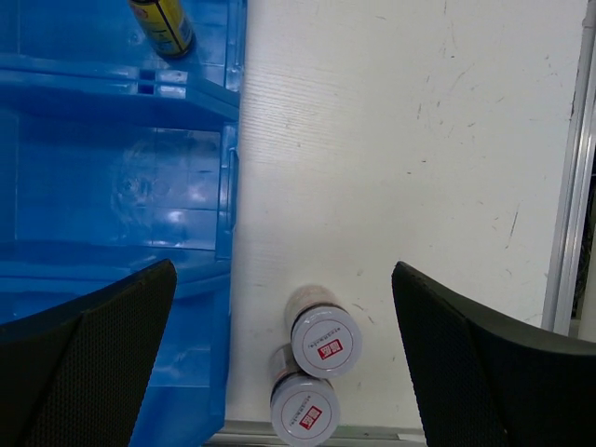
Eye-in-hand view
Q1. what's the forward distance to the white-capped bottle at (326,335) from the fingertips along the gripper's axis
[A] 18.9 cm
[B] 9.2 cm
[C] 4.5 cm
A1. [C] 4.5 cm

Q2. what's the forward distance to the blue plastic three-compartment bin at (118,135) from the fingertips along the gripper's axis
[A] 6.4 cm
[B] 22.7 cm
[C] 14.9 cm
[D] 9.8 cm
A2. [B] 22.7 cm

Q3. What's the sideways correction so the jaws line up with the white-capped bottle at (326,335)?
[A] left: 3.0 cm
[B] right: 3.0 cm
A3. [B] right: 3.0 cm

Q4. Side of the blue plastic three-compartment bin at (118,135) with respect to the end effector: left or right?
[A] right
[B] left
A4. [B] left

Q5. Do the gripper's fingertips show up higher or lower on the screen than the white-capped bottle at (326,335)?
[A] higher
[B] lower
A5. [A] higher

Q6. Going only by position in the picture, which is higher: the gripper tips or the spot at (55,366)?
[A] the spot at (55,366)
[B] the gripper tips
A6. [B] the gripper tips

